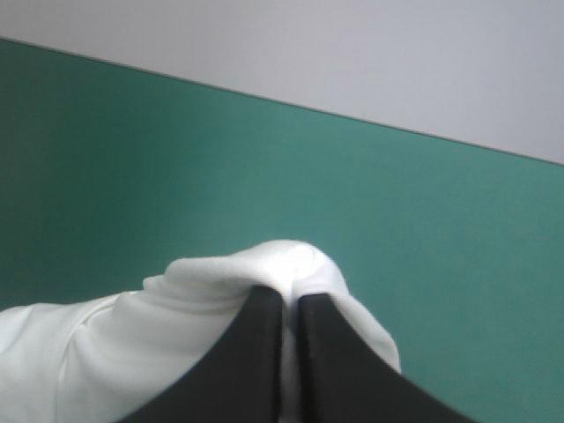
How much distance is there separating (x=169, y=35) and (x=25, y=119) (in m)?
0.178

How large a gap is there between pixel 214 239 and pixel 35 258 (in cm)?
15.4

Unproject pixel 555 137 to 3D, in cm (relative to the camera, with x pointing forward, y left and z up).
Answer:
(51.1, -31.9, 6.2)

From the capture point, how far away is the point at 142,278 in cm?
38.5

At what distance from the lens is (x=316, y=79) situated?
503 millimetres

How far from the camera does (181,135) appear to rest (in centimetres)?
46.2

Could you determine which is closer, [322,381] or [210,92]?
[322,381]

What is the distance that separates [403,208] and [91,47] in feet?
1.264

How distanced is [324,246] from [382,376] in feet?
1.143

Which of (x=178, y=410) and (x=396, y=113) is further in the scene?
(x=396, y=113)

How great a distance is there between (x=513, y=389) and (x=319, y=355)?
381 millimetres

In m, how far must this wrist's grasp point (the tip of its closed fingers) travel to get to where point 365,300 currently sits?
0.293

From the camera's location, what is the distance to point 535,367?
387 mm

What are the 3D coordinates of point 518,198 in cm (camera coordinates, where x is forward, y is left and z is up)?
(47.0, -25.4, -0.8)

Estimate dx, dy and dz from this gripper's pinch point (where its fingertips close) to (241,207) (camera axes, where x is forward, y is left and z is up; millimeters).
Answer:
(307, 40, 16)

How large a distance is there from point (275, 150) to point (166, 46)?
0.582 ft

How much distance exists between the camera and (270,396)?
67 millimetres

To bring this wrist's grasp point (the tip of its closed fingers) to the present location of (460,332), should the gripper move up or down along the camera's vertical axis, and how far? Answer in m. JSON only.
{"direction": "down", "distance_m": 0.095}

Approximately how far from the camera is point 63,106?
463mm

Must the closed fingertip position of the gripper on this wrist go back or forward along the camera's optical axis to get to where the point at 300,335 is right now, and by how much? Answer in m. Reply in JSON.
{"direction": "back", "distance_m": 0.027}

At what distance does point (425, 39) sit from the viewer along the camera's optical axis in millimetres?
523

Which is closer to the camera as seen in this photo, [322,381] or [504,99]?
[322,381]

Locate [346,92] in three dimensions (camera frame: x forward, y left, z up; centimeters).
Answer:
(50.2, -7.6, 11.3)

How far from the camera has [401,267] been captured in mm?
417

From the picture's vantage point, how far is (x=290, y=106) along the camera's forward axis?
0.496 metres
